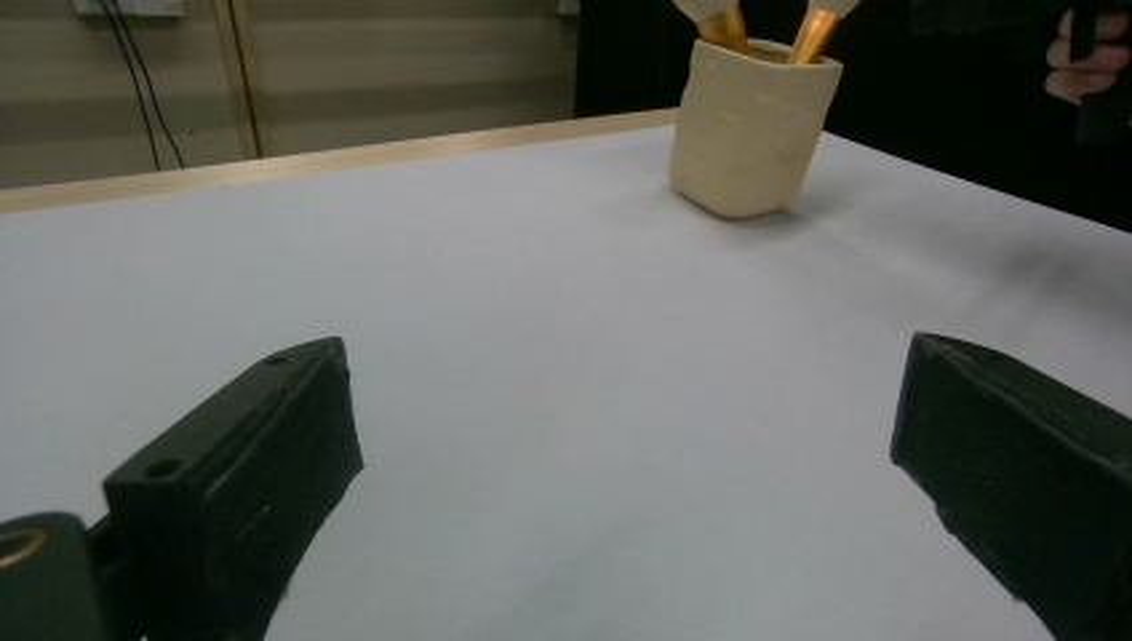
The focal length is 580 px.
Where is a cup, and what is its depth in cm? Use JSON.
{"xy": [751, 126], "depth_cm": 37.6}
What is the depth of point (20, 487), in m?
0.184
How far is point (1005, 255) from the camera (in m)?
0.424
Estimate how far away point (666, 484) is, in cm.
21.5
